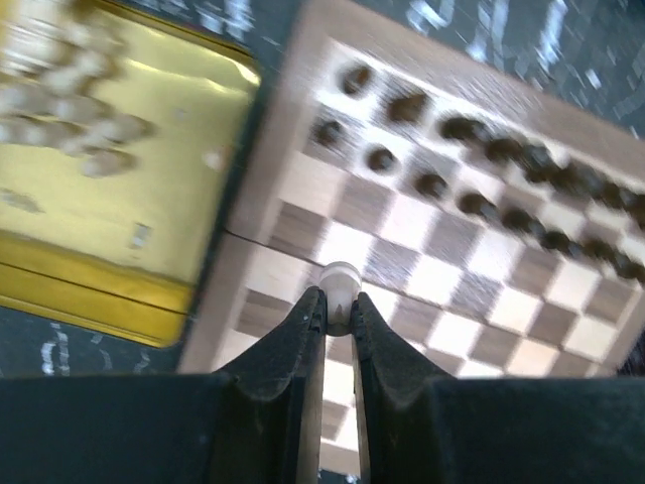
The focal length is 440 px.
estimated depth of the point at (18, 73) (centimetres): 23.6
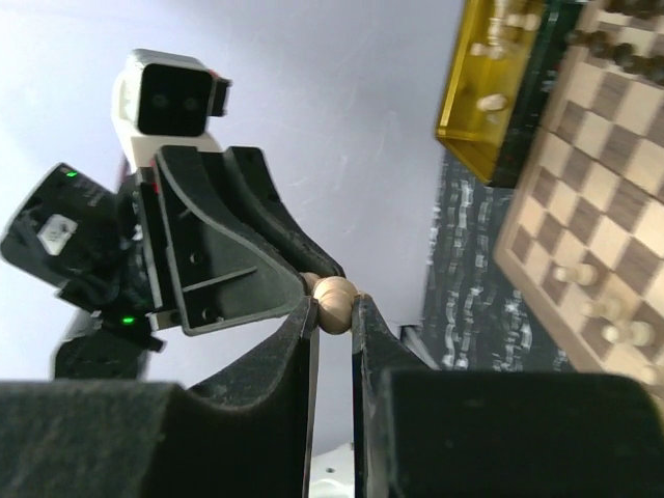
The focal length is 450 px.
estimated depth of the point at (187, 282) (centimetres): 23.3
